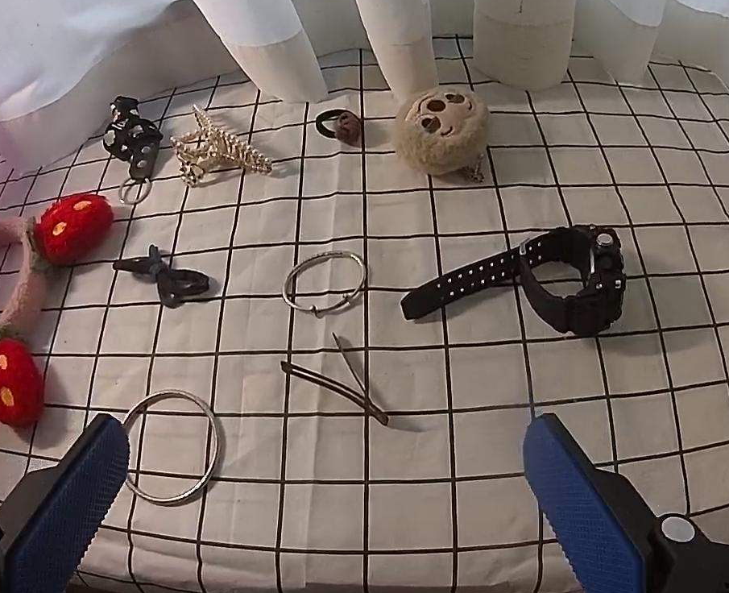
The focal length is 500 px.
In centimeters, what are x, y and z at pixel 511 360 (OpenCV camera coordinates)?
(8.6, 3.7, 27.8)

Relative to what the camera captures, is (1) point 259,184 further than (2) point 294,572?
Yes

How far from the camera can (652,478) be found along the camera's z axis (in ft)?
0.77

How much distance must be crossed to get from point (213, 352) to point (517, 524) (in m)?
0.21

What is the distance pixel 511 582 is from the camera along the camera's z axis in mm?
223

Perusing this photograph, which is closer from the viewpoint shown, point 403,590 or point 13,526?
point 13,526

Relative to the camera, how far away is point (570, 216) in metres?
0.32

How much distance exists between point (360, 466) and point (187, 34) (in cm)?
39.9

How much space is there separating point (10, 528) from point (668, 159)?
434 millimetres

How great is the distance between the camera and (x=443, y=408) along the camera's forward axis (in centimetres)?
27.0

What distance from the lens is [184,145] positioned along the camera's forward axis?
0.35 m

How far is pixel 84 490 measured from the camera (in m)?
0.08

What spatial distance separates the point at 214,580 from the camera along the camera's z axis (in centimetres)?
23.6

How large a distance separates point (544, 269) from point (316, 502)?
0.20 m

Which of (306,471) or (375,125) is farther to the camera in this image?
(375,125)

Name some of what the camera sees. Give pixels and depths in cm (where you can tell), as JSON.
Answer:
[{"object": "black watch", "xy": [566, 281], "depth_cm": 29.7}, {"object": "keyring", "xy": [135, 140]}, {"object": "small dark hair tie", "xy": [341, 124]}, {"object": "smaller ring", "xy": [325, 281]}, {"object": "large silver ring", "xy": [173, 446]}, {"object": "black bow", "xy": [167, 281], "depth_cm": 31.7}]

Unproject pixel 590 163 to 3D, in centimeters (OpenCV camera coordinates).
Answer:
(17.3, -9.9, 33.9)

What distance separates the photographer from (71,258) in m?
0.33
